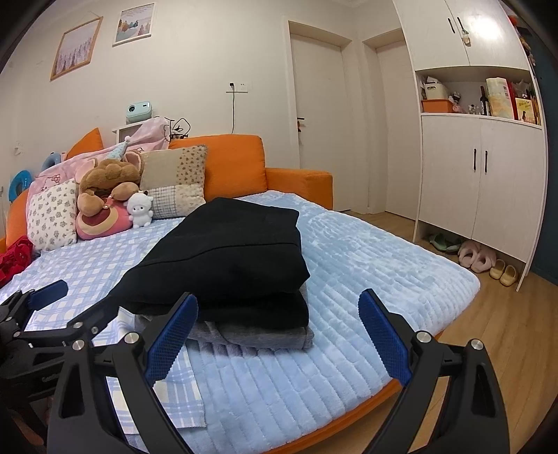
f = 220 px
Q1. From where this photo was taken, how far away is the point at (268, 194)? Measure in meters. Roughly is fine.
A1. around 1.13m

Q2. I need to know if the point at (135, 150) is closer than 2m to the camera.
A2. yes

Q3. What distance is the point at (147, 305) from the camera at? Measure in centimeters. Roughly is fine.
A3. around 22cm

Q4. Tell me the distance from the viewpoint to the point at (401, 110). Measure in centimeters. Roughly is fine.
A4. around 167cm

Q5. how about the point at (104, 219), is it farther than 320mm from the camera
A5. yes

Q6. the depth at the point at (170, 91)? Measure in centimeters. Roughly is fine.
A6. around 112cm

